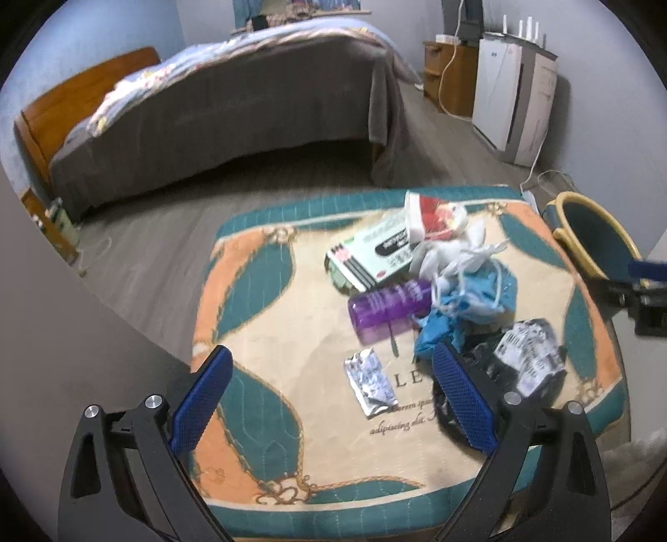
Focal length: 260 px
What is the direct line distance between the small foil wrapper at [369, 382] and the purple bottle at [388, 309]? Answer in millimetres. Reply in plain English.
The distance is about 69 millimeters.

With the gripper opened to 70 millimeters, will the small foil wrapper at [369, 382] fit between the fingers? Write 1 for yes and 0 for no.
1

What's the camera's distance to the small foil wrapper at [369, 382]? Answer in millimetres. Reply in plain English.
Maybe 208 millimeters.

